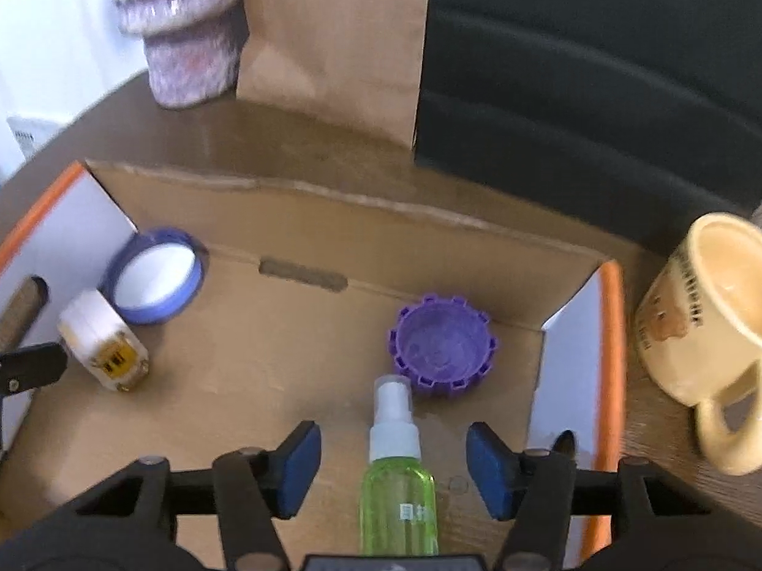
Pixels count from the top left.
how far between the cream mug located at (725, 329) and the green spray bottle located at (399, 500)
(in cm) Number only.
17.2
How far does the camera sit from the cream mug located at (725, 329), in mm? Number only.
179
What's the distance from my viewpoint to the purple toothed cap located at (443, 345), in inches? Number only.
8.8
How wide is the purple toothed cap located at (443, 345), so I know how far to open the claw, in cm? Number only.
5.4
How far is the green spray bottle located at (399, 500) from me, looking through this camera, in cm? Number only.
17.3
